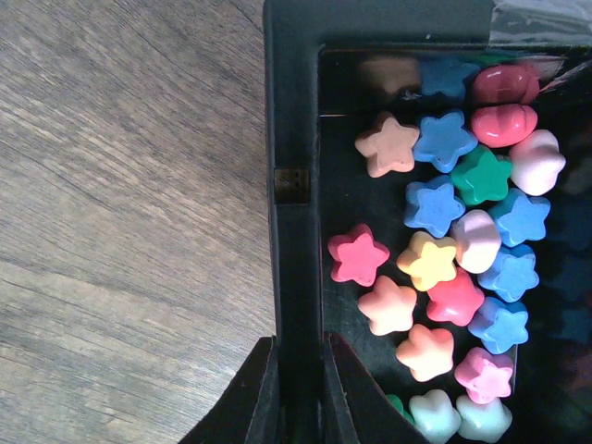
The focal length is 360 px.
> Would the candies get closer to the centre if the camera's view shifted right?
yes
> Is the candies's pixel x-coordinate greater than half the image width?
yes
